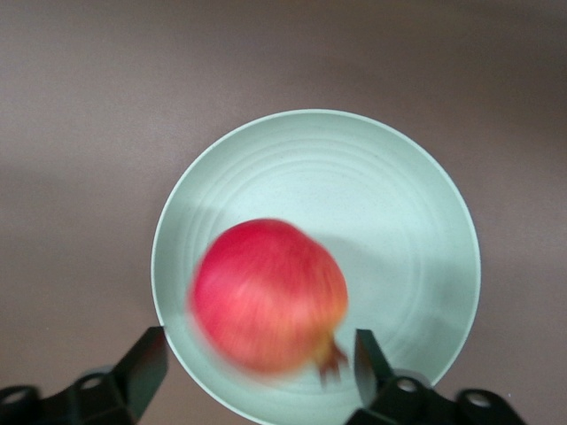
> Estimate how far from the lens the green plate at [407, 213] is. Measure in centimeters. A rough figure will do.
The depth is 26 centimeters.
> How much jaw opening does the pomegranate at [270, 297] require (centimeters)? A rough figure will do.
I'd estimate 10 centimeters.
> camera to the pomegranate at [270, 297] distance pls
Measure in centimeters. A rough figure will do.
I'd say 20 centimeters.
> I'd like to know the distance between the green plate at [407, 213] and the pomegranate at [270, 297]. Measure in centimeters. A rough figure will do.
Close to 13 centimeters.
